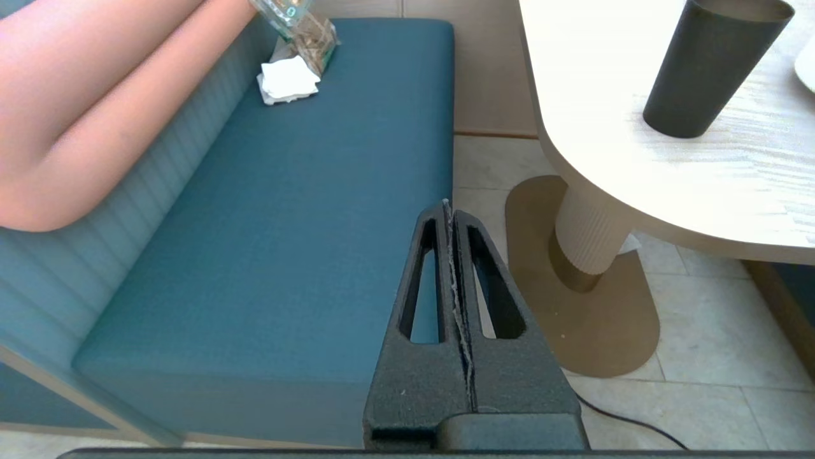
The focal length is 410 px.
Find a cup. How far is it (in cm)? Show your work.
Location: (713, 66)
Edges: (674, 31), (742, 82)
Size in the image = sqrt((742 - 674)^2 + (82 - 31)^2) = 85 px
Real size ≈ 7.8 cm
Depth = focal length * real size / size in the image = 410 * 7.8 / 85 = 37.6 cm
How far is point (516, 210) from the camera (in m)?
1.443
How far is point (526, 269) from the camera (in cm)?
127.1
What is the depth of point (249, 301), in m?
0.652
